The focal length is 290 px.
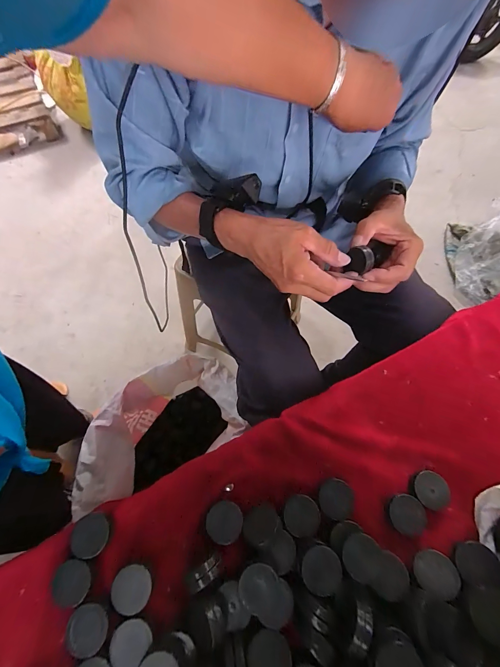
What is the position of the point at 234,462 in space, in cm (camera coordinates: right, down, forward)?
(-1.6, 12.9, 28.8)

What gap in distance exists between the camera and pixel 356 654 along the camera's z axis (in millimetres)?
204

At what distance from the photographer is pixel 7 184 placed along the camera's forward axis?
58.24 inches

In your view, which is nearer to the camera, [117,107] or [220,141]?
[117,107]

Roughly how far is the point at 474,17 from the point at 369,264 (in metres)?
0.281

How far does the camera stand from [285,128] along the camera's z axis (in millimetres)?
362

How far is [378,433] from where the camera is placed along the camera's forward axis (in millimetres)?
304

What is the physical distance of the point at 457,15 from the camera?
302mm

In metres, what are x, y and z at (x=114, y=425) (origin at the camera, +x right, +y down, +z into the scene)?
(-0.270, 0.182, 0.572)

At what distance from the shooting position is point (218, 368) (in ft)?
2.047

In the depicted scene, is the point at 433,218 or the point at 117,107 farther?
the point at 433,218

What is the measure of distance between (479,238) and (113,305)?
5.125 feet

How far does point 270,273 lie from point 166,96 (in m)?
0.233

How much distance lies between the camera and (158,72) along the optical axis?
0.309 metres

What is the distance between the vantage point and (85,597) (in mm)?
236

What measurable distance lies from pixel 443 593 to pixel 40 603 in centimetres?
32.9

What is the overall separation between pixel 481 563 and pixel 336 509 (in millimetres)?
118

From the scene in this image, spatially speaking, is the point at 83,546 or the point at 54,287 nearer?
the point at 83,546

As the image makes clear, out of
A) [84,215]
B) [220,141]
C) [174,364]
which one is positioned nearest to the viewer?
[220,141]

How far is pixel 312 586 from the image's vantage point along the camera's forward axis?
229mm

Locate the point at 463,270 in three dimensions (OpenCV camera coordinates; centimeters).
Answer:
(89.4, -26.5, 120.3)

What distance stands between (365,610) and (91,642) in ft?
0.699

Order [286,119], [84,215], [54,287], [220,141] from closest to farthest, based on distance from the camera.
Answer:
[286,119] → [220,141] → [54,287] → [84,215]
